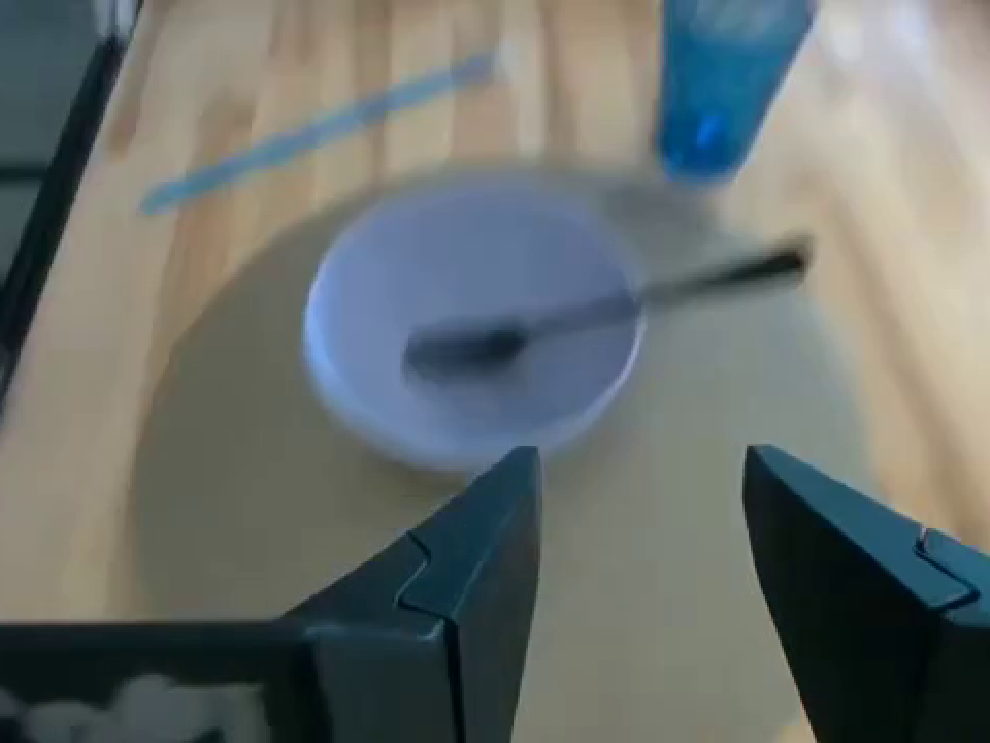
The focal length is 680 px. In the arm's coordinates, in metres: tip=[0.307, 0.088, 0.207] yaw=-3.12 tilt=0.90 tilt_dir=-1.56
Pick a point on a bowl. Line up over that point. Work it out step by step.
Bowl: pixel (471, 259)
Going straight down, the gripper lands at: (611, 668)
Gap right in the picture: about -0.073 m
Gap up in the picture: about 0.189 m
Picture right, in the arm's axes = (cos(yaw), sin(yaw)) = (cos(-3.12), sin(-3.12)) = (-1.000, -0.022)
Picture up, in the arm's axes = (-sin(yaw), cos(yaw)) = (0.022, -1.000)
Move = gap right * picture right + gap up * picture up = -0.073 * (-1.000, -0.022) + 0.189 * (0.022, -1.000) = (0.077, -0.187) m
New position = tip + move = (0.307, 0.088) + (0.077, -0.187) = (0.384, -0.099) m
Length of the move = sqrt(0.077^2 + (-0.187)^2) = 0.202 m
Lined up before moving (within 0.02 m)? 0.202 >= 0.02, so no
